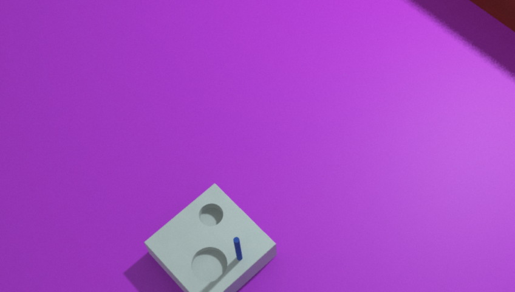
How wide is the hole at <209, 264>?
3.7 cm
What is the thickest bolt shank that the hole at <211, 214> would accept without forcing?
2.6 cm
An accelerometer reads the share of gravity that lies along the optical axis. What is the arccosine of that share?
29 degrees
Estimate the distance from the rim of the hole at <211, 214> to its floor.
1.1 cm
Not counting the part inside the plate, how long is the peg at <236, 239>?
5.1 cm
